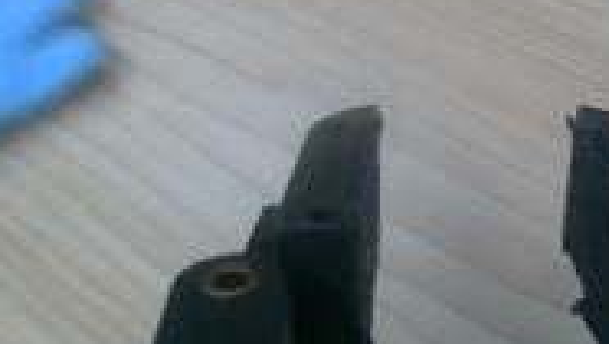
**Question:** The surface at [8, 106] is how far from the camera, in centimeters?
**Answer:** 19.8

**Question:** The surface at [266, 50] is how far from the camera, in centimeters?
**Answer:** 20.9

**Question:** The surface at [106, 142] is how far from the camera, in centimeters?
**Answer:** 19.9

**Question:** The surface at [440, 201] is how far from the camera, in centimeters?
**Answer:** 17.9

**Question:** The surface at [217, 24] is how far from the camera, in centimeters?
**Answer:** 21.6

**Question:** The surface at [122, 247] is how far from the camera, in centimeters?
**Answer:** 18.4

